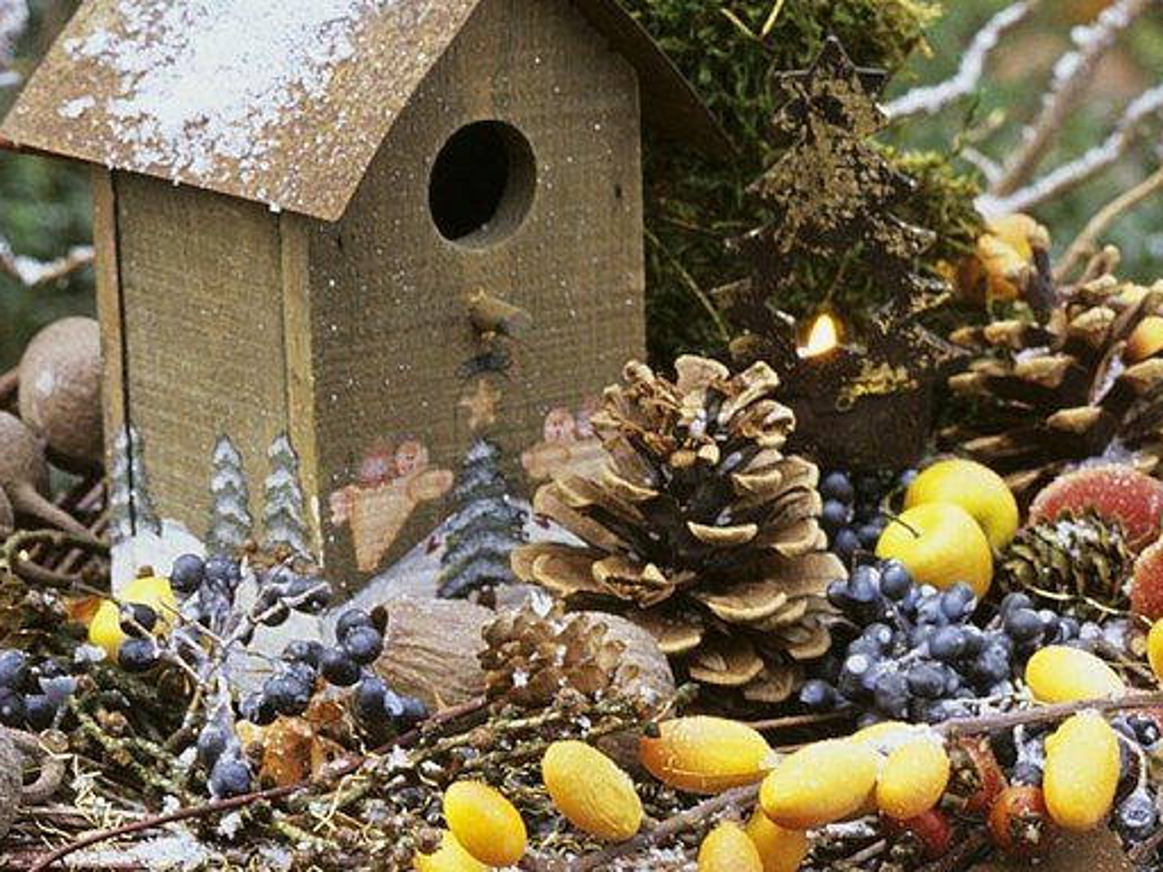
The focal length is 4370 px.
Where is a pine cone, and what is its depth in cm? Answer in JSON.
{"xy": [698, 527], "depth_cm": 96.3}
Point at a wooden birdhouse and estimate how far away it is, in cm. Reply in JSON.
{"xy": [350, 198], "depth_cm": 97.6}
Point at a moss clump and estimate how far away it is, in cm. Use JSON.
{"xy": [732, 51], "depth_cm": 108.1}
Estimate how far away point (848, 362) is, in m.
1.022
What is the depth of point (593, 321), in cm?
104.9
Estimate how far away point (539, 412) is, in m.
1.043
